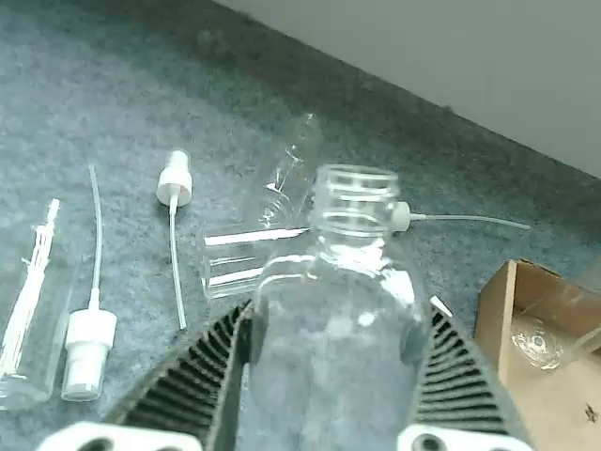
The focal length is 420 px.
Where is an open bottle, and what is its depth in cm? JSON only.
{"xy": [349, 283], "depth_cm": 10.7}
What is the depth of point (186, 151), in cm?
32.2
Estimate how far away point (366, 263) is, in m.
0.108
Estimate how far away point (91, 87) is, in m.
0.359
